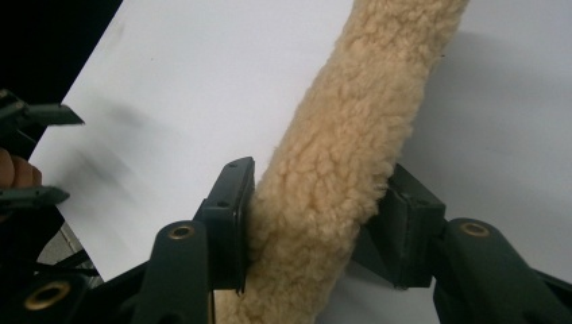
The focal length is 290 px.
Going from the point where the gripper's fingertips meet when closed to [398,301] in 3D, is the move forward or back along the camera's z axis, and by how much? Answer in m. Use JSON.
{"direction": "forward", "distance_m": 0.053}

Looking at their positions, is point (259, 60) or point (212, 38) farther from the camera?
point (212, 38)

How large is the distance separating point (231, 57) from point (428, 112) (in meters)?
0.187

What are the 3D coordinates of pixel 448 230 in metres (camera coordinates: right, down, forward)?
(0.037, 0.016, 0.067)

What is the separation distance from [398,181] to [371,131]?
1.6 cm

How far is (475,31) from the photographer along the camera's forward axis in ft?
0.611

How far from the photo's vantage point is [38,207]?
233mm

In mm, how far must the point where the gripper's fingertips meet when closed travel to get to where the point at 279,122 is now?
131

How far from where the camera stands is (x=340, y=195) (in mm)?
81

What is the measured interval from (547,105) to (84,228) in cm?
40.8

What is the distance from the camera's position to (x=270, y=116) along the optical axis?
0.795ft

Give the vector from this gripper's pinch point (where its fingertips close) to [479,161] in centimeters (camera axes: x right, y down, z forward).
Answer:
(10.1, -0.7, 5.3)

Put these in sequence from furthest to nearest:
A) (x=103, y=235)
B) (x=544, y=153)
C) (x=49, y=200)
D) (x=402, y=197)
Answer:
(x=103, y=235), (x=49, y=200), (x=544, y=153), (x=402, y=197)

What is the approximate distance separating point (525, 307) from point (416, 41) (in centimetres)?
7.2

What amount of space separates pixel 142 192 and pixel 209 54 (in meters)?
0.155

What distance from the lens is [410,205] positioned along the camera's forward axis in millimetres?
70

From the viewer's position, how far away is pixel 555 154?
0.151m

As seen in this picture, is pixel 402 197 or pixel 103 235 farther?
pixel 103 235

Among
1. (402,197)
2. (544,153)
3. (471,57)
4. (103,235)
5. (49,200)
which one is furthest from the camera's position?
(103,235)

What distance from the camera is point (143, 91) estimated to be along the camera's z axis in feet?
1.110

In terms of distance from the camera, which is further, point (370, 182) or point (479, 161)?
point (479, 161)

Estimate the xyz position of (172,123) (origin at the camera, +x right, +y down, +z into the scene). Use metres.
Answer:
(-0.116, -0.039, 0.299)

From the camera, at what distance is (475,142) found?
169 mm

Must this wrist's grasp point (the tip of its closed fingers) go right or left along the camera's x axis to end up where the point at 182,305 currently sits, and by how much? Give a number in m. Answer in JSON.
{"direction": "left", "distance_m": 0.026}

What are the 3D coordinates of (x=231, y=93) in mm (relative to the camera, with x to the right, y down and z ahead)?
(-50, -63, 271)

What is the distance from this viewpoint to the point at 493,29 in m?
0.182

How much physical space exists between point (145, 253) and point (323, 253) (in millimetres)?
238
